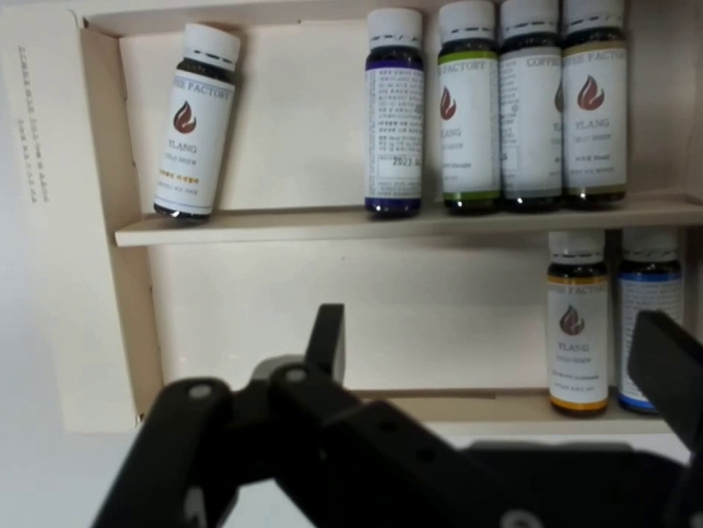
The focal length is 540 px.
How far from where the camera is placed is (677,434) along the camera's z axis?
0.129 metres

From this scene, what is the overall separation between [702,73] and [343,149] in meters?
0.146

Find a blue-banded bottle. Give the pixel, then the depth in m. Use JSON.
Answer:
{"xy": [651, 293], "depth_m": 0.205}

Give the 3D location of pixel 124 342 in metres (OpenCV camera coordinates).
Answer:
(-0.099, 0.035, 0.244)

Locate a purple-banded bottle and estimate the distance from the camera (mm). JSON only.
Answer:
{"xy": [394, 133], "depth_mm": 211}

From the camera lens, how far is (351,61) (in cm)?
22.8

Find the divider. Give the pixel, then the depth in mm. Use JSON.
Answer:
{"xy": [329, 224], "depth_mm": 221}

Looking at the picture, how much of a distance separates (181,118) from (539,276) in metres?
0.164

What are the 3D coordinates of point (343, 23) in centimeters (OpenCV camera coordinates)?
(-0.3, -10.0, 22.4)

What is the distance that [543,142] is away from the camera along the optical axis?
20.2 cm

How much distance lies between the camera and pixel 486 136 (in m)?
0.206

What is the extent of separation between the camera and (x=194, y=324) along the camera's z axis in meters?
0.262

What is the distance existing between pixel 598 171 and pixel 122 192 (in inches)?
7.86

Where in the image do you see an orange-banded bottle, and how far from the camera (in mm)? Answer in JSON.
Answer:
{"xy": [578, 345], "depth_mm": 214}

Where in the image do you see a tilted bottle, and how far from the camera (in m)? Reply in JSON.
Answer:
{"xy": [195, 125], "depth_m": 0.222}

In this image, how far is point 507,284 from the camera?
23.5 cm

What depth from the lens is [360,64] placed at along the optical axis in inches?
8.95

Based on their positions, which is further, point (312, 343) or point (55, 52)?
point (55, 52)

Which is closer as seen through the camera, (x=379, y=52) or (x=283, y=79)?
(x=379, y=52)

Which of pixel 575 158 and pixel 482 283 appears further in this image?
pixel 482 283

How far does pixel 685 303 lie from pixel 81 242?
0.833 feet

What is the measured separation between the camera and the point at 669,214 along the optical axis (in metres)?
0.198
